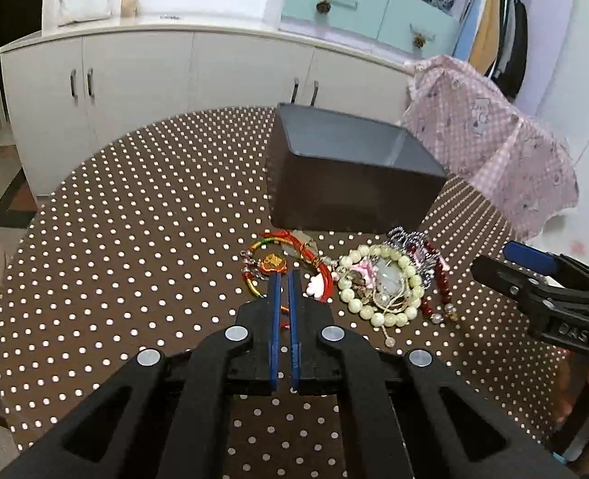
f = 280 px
**What's the range from the camera to the spot at x=100, y=79? In meters, please. A rough figure will do.**
0.62 m

**Give the depth of the spot at x=174, y=326 relative to the camera. In meters, please. A rough figure will do.**
0.15 m

**Can you tell me which is farther away, the spot at x=47, y=285 or the spot at x=100, y=246?**
the spot at x=100, y=246

**What's the distance to the spot at x=383, y=233 from the camera position? In meters, please. A rough figure will do.**
0.24 m

**How far from the camera would you say the spot at x=227, y=157 is? In meters, please. A rough figure will do.**
0.27 m

**Quick one: depth of the spot at x=459, y=298? In meters, please. A rough figure will do.**
0.21 m

**I need the actual distance from the spot at x=100, y=79 to the spot at x=100, y=246, not the on-screen one. In meters, please. A rough figure will do.**
0.81 m

